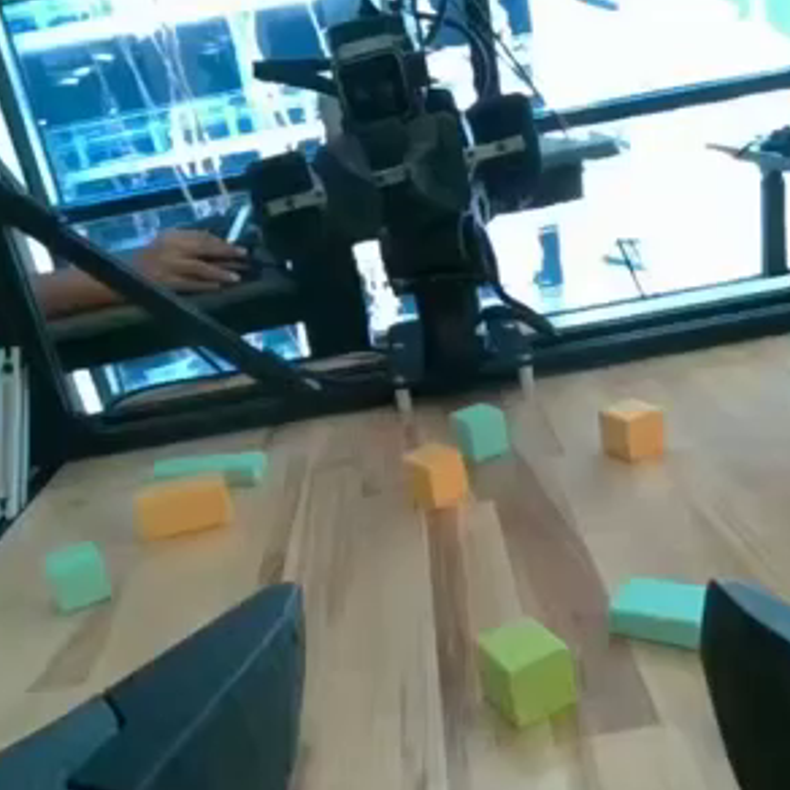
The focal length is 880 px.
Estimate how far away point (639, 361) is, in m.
0.775
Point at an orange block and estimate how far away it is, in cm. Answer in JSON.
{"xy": [182, 507], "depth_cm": 59.1}
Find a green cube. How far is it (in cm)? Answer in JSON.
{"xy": [526, 656], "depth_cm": 36.0}
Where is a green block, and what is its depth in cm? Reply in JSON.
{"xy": [658, 604], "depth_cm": 40.2}
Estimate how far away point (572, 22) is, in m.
3.402
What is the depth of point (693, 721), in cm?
35.0
